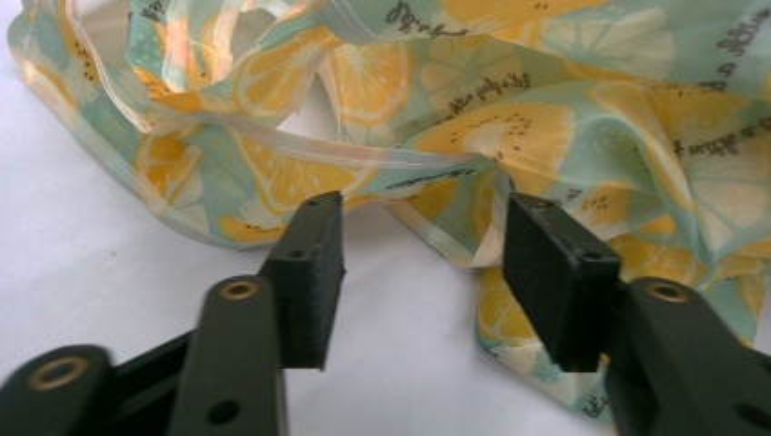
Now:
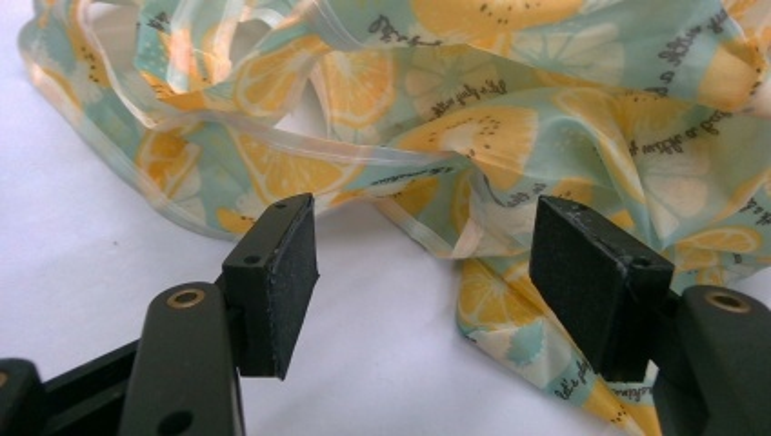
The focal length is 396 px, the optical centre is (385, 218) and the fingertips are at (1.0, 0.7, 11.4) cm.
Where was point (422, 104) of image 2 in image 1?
[439, 100]
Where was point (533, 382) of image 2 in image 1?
[559, 399]
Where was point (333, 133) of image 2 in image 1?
[344, 133]
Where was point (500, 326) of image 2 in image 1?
[525, 341]
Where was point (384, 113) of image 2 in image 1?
[399, 109]
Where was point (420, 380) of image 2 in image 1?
[439, 398]
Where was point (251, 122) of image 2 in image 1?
[254, 123]
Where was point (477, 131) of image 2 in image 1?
[505, 131]
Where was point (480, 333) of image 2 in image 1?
[504, 348]
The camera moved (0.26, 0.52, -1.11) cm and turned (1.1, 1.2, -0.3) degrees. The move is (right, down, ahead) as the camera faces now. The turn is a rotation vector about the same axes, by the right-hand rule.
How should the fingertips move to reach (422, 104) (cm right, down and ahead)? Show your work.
Match in image 1: (439, 100)
Lens distortion: small
Corrected for the turn = (439, 100) rotated by (-1.1, -1.2, 0.3) degrees = (431, 109)
Parallax in x = 431 − 422 = 9 px, too small to triangulate
Estimated depth ≈ 17.7 cm
Right of the camera = (x − centre x) × depth ÷ focal length = (422 − 385) × 17.7 ÷ 396 = 1.7 cm
Down from the camera = (y − centre y) × depth ÷ focal length = (104 − 218) × 17.7 ÷ 396 = -5.1 cm
Offset = (right, down, depth) − fingertips = (1.7, -5.1, 17.7) − (1.0, 0.7, 11.4) = (0.7, -5.8, 6.3) cm
Between the fingers? no
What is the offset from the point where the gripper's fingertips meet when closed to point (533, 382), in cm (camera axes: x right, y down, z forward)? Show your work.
Match in image 1: (559, 399)
Lens distortion: small
Corrected for the turn = (559, 399) rotated by (-1.1, -1.2, 0.3) degrees = (550, 407)
Parallax in y = 407 − 382 = 25 px
Pixels from centre = 407 − 218 = 189 px
Depth = (focal length × move down − pixels from centre × move ahead) ÷ parallax = (396 × 0.52 − 189 × (-1.11)) ÷ 25 = (205.92 − (-209.79)) ÷ 25 = 415.71 ÷ 25 = 16.6 cm
Right of the camera = (x − centre x) × depth ÷ focal length = (533 − 385) × 16.6 ÷ 396 = 6.2 cm
Down from the camera = (y − centre y) × depth ÷ focal length = (382 − 218) × 16.6 ÷ 396 = 6.9 cm
Offset = (right, down, depth) − fingertips = (6.2, 6.9, 16.6) − (1.0, 0.7, 11.4) = (5.2, 6.2, 5.2) cm
Between the fingers? no
